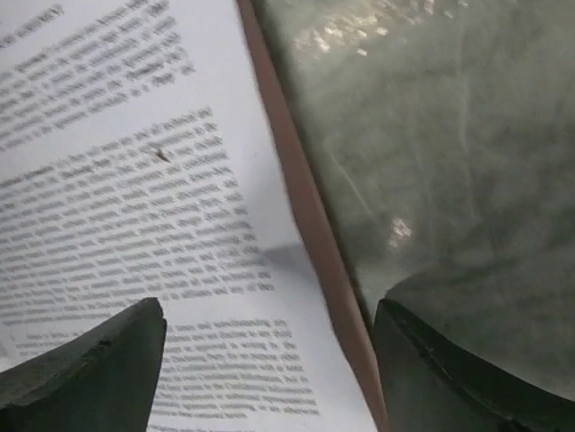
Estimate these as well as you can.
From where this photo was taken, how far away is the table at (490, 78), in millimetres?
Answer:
roughly 116 mm
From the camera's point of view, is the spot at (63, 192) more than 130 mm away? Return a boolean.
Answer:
true
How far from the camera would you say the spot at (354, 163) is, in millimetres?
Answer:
roughly 138 mm
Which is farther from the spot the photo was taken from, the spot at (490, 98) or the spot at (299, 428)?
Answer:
the spot at (299, 428)
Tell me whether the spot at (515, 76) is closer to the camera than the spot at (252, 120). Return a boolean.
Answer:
true
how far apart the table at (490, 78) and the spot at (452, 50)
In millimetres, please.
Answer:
roughly 10 mm
